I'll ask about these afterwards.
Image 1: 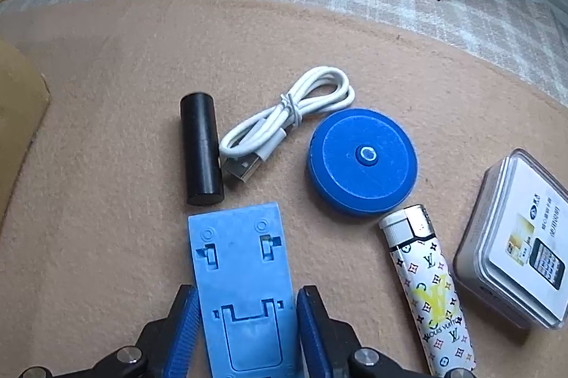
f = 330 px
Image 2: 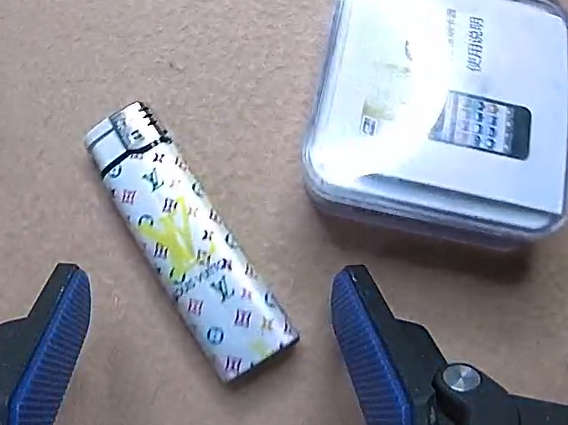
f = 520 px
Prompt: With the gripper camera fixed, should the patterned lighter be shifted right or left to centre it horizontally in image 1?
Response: left

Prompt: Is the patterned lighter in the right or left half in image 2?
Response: left

